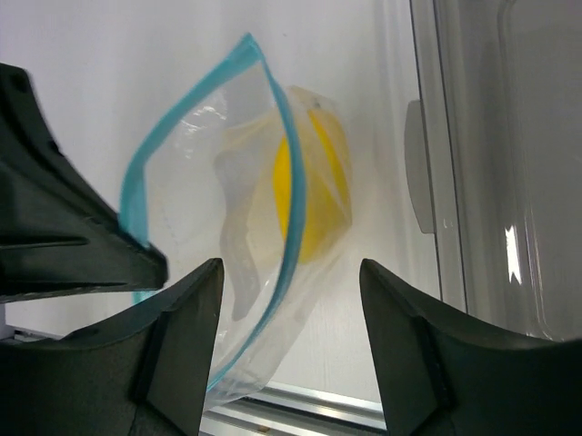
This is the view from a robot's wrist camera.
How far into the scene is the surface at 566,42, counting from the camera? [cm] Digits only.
27.3
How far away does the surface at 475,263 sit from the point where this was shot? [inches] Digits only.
11.9
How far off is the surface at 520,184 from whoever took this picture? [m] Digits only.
0.287
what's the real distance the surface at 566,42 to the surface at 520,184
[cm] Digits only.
11.3
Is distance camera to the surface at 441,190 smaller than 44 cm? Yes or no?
Yes.
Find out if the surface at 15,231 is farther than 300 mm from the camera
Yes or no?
No.
